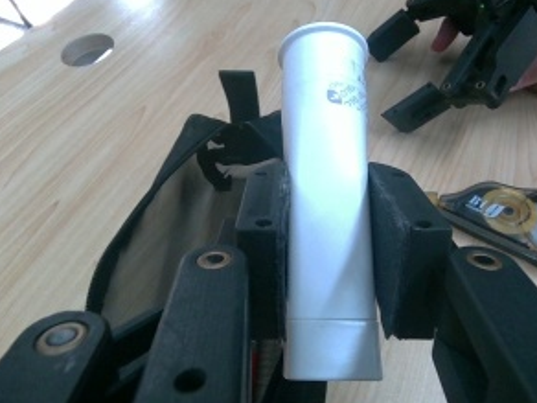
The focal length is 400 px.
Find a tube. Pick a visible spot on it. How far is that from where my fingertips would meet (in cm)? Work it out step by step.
Where the fingertips would meet: pixel (322, 211), depth ≈ 11.4 cm
Tube: pixel (326, 192), depth ≈ 9.4 cm
Forward = object depth - fingertip depth = 9.4 - 11.4 = -2.0 cm
Right of the fingertips ≈ -0.1 cm
Down from the fingertips ≈ -0.6 cm
Distance = √(forward² + right² + down²) = √((-2.0)² + (-0.1)² + (-0.6)²) = 2.1 cm
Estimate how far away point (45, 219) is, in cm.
26.5
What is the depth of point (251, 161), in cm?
24.8
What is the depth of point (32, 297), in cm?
23.4
